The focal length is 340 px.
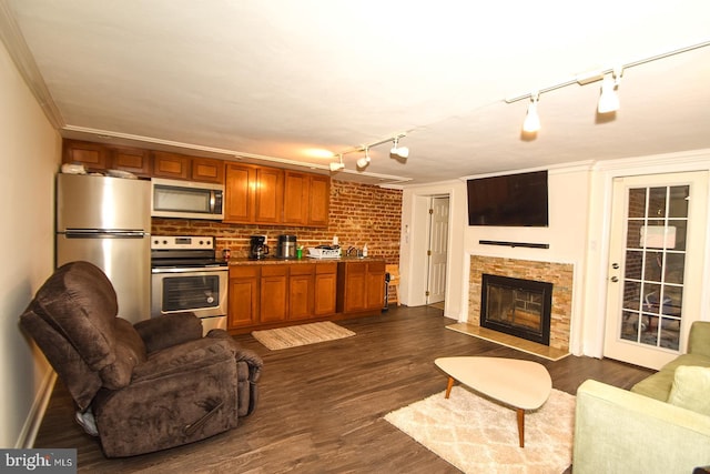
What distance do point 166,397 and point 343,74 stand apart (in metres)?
2.18

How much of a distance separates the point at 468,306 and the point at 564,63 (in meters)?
4.16

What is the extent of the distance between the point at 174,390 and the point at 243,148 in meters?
2.60

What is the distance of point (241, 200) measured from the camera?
15.1ft

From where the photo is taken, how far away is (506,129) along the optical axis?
2.85m

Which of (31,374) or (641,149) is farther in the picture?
(641,149)

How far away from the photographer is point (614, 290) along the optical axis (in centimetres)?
399

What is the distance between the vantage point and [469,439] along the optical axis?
2.37 m

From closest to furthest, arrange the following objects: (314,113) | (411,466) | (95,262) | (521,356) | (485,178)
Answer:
1. (411,466)
2. (314,113)
3. (95,262)
4. (521,356)
5. (485,178)

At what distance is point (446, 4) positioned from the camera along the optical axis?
1343 mm

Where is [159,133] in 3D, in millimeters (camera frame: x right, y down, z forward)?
(-1916, -1010, 3350)

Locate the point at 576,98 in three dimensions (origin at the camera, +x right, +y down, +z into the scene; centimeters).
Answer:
(140, -88, 216)

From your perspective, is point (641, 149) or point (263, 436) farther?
point (641, 149)

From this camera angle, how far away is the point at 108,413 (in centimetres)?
194

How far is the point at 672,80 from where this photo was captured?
1.87 m

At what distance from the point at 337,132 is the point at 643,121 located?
2372 millimetres

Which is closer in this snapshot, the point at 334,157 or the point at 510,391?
the point at 510,391

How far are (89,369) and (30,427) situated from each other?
0.93 metres

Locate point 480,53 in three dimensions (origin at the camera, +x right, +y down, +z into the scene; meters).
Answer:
(0.63, -0.91, 1.70)

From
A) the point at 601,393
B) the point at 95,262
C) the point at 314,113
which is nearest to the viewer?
the point at 601,393

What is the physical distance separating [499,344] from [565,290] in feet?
3.43

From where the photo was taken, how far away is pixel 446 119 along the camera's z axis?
2658 mm

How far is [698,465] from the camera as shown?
1.37 m
